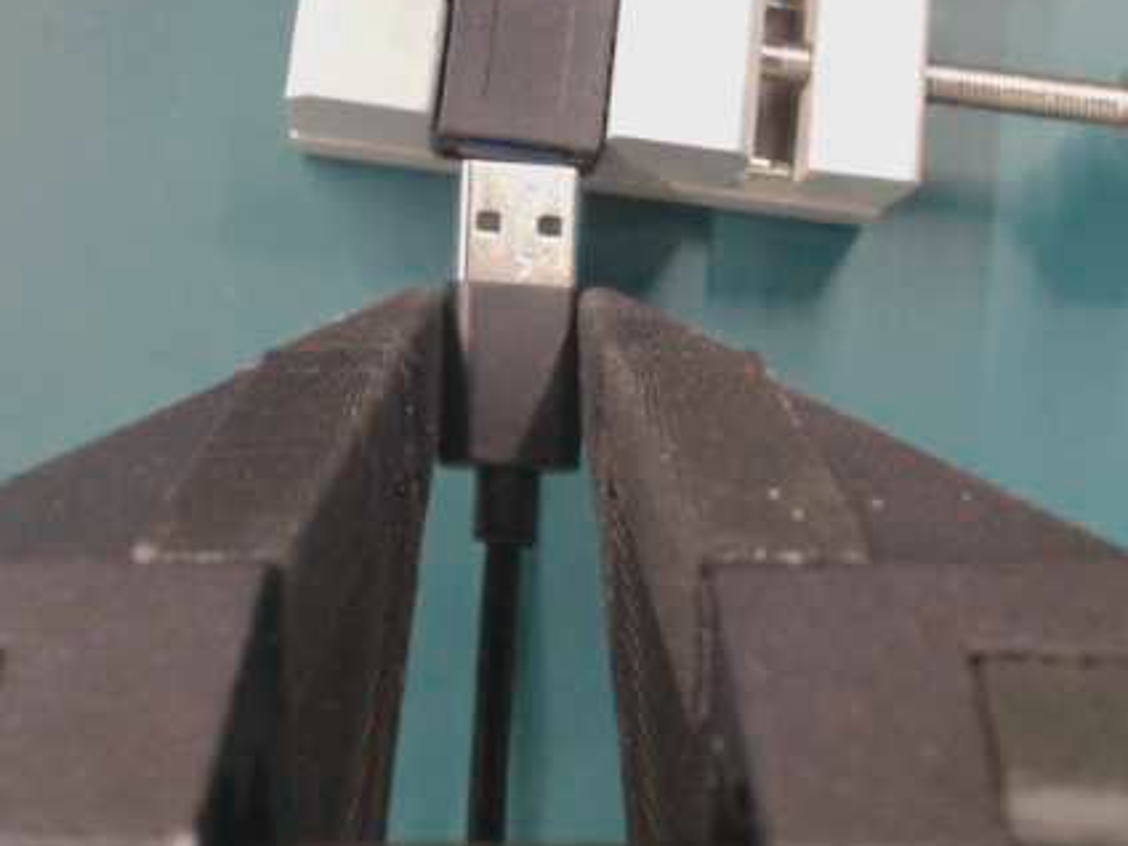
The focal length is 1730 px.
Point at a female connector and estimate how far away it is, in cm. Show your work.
Location: (528, 30)
Endpoints: (457, 2), (616, 18)
Apparent span = sqrt((616 - 457)**2 + (18 - 2)**2) = 160 px
Real span ~ 1.5 cm
Depth = focal length * real span / apparent span = 1730 * 1.5 / 160 = 16.2 cm
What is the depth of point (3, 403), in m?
0.18
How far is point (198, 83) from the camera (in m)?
0.19
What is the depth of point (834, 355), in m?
0.19
